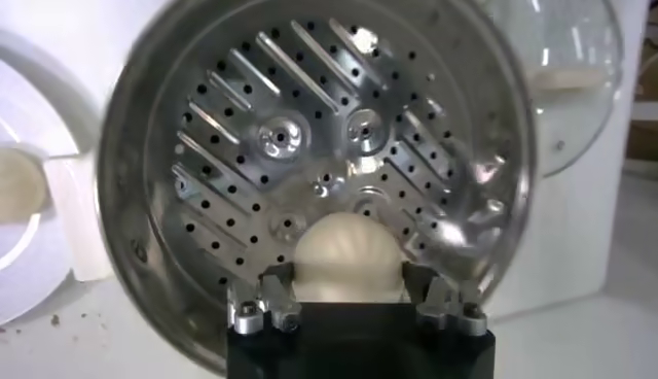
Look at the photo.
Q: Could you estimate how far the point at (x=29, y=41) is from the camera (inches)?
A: 13.1 inches
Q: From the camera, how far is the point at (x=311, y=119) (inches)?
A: 10.7 inches
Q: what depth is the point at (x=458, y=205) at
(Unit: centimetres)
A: 31.7 centimetres
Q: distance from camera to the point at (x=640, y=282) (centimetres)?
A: 63.8 centimetres
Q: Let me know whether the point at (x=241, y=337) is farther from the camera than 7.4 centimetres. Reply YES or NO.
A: YES
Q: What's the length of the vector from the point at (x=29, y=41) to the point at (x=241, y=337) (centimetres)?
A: 38.9 centimetres
